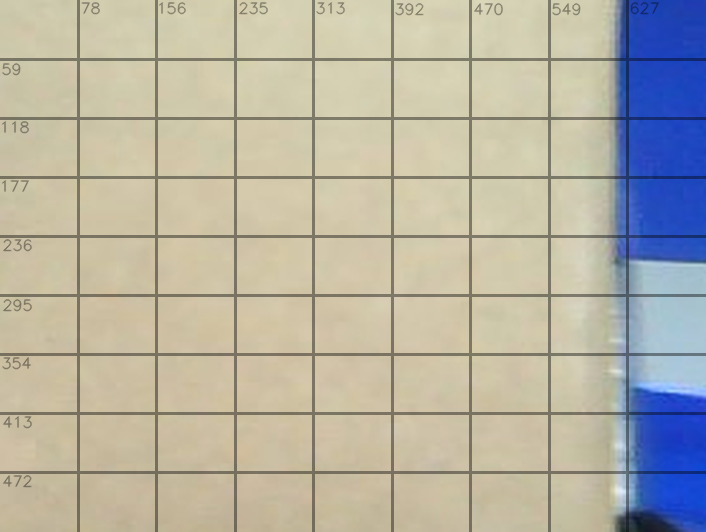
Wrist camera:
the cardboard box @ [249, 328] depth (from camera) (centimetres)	8.2
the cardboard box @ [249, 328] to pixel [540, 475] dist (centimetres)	2.0
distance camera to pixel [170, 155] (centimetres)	8.4
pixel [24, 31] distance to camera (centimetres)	8.5
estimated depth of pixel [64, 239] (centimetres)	8.3
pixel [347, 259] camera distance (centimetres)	8.3
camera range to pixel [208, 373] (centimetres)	8.2
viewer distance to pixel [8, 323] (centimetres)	8.2
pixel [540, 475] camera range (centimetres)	8.0
